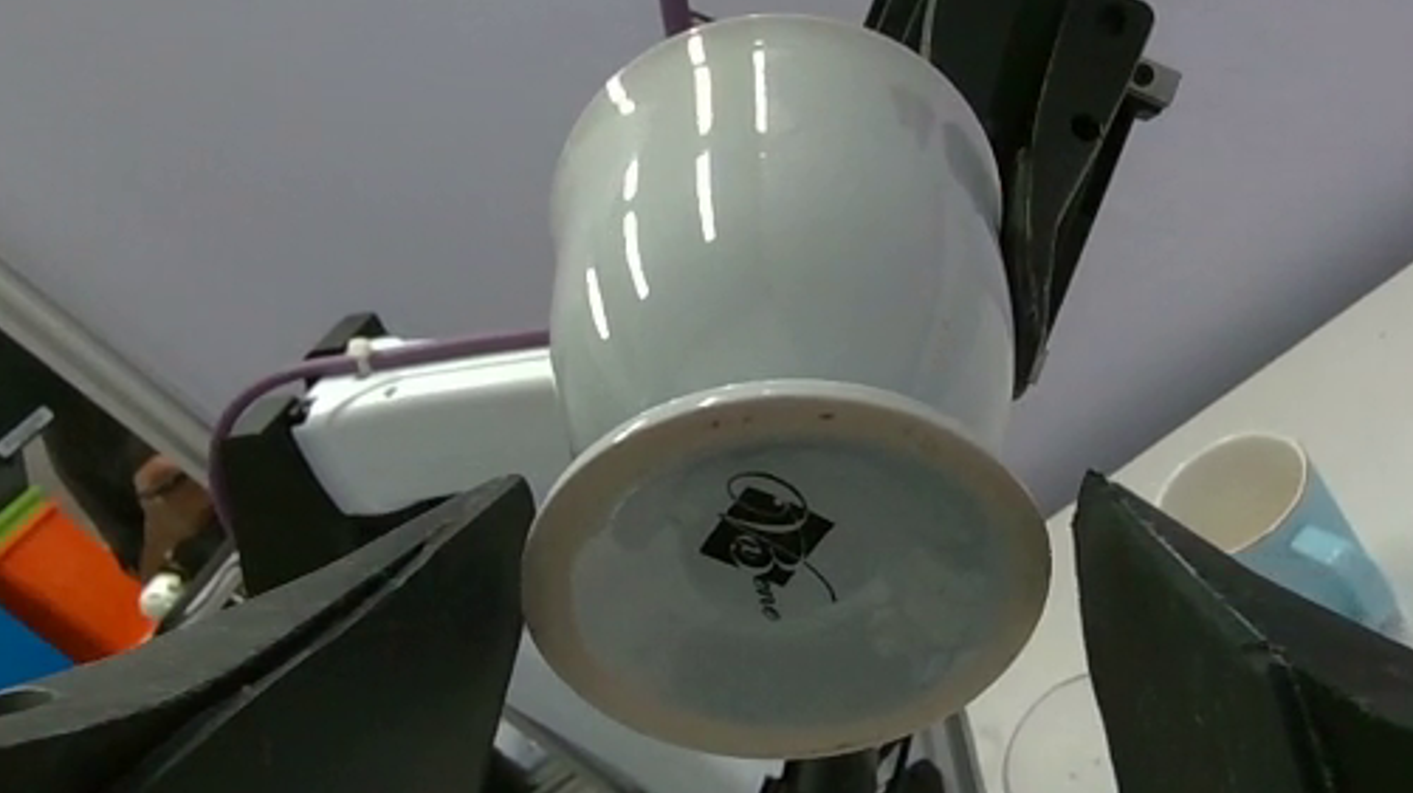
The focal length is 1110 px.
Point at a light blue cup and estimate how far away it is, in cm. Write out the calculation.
Location: (1253, 498)
Edges: (1195, 457), (1382, 573)
Size in the image = sqrt((1382 - 1195)^2 + (573 - 457)^2) = 220 px
Actual size ≈ 10.5 cm
Depth = focal length * actual size / size in the image = 1110 * 10.5 / 220 = 53.0 cm
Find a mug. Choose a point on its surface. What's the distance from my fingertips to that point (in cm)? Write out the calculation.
Where the fingertips would meet: pixel (800, 504), depth ≈ 14.9 cm
Mug: pixel (791, 554), depth ≈ 14.1 cm
Forward = object depth - fingertip depth = 14.1 - 14.9 = -0.8 cm
Right of the fingertips ≈ -0.1 cm
Down from the fingertips ≈ 0.5 cm
Straight-line distance = sqrt(forward^2 + right^2 + down^2) = sqrt((-0.8)^2 + (-0.1)^2 + 0.5^2) = 0.9 cm
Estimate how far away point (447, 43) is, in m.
0.690
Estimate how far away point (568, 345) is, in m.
0.168
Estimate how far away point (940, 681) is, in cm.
15.1
